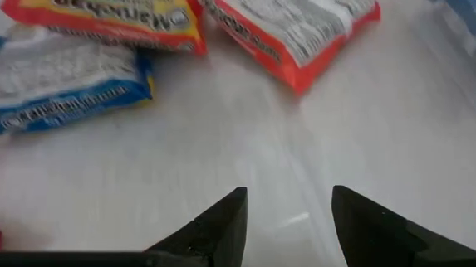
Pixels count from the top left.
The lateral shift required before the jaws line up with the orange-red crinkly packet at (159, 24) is 9.5 centimeters to the left.
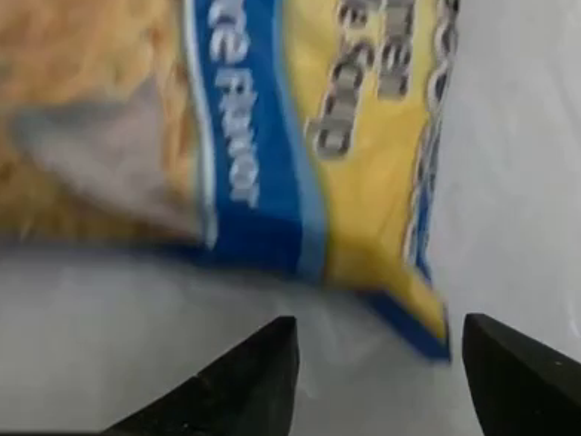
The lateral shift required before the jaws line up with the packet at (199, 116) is 3.2 centimeters to the left.
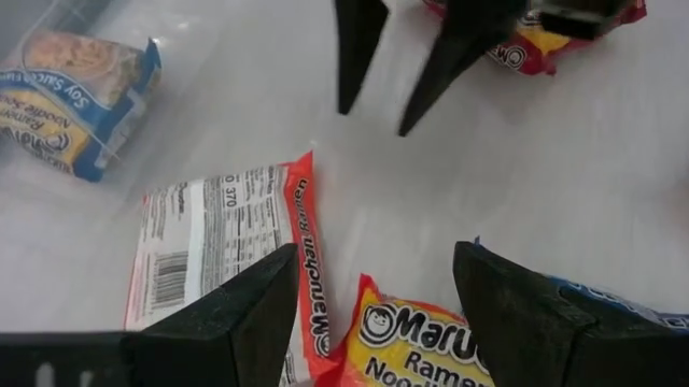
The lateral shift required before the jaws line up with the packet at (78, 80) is 20.9 centimeters to the left.
